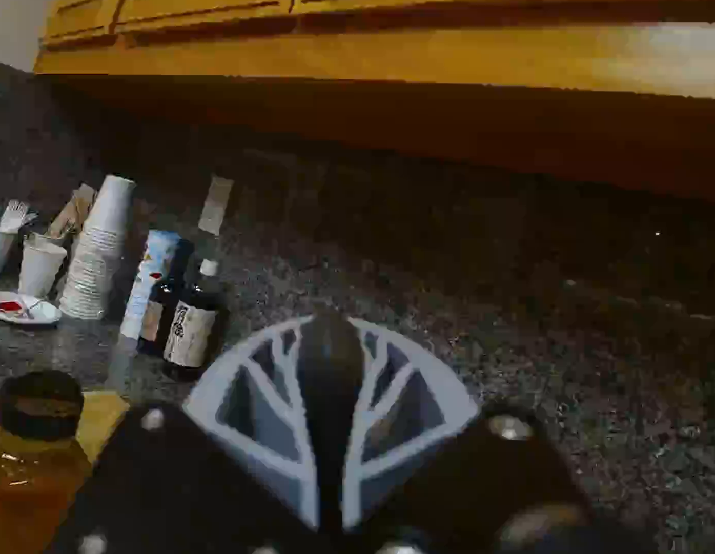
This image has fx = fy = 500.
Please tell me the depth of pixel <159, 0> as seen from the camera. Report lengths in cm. It's roughly 62.4 centimeters from the lens.
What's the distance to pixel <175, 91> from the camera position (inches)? Its depth is about 28.4 inches.
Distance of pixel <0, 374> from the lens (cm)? Approximately 63.4 centimeters.
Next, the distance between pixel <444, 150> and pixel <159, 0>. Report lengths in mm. About 452 millimeters.
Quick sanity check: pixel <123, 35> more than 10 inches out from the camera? Yes
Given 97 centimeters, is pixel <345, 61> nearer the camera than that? Yes
